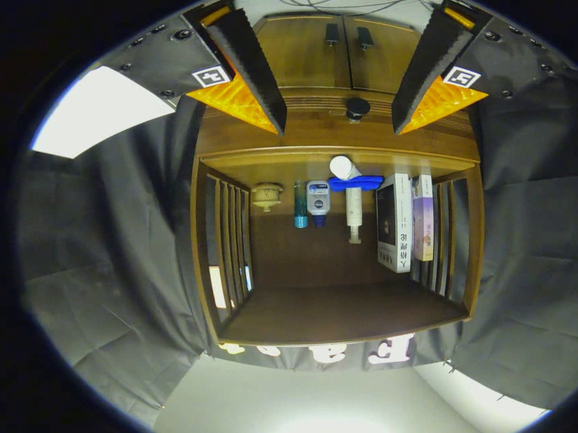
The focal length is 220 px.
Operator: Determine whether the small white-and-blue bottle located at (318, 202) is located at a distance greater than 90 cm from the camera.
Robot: No.
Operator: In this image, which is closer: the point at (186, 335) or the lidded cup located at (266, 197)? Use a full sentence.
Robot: Between the point at (186, 335) and the lidded cup located at (266, 197), the one closer to the camera is the lidded cup located at (266, 197).
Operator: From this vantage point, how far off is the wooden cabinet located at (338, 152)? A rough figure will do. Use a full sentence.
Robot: Along the camera's viewing axis, the wooden cabinet located at (338, 152) is 33 cm out.
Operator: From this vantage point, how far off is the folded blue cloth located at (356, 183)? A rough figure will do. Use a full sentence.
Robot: In camera coordinates, the folded blue cloth located at (356, 183) has a depth of 51 cm.
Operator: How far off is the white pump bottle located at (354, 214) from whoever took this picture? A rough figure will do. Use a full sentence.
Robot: The white pump bottle located at (354, 214) sits 57 cm from the camera.
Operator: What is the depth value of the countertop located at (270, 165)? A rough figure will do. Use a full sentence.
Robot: Looking through the camera, the countertop located at (270, 165) is about 42 cm away.
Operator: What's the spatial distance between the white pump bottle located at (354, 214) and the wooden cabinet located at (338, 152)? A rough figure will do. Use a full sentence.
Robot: From the white pump bottle located at (354, 214) to the wooden cabinet located at (338, 152) it is 28 cm.
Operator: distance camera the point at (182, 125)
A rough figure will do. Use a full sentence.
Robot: Judging by eye, the point at (182, 125) is 98 cm from the camera.
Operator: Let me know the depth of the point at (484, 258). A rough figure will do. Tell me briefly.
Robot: The point at (484, 258) sits 70 cm from the camera.
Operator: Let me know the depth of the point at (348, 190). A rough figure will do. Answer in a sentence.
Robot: The camera's distance to the point at (348, 190) comes out to 57 cm.
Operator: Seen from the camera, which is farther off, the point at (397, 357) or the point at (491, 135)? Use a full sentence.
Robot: Out of the point at (397, 357) and the point at (491, 135), the one further from the camera is the point at (397, 357).
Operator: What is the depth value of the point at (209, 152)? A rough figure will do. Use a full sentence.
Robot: From the viewpoint of this photo, the point at (209, 152) is 34 cm away.
